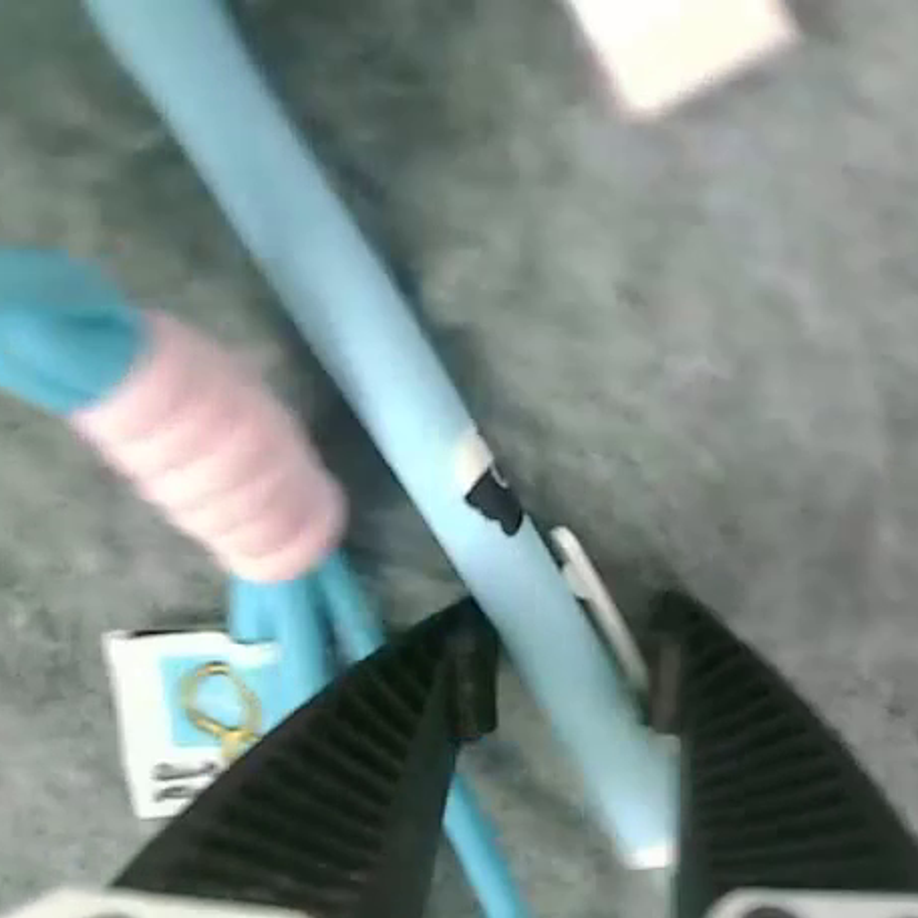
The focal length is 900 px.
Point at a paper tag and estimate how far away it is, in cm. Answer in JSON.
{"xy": [196, 693], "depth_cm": 12.4}
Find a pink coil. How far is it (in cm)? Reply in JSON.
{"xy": [192, 427], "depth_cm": 9.3}
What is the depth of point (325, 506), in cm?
10.9
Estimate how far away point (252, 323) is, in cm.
11.0
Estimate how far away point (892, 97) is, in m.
0.104
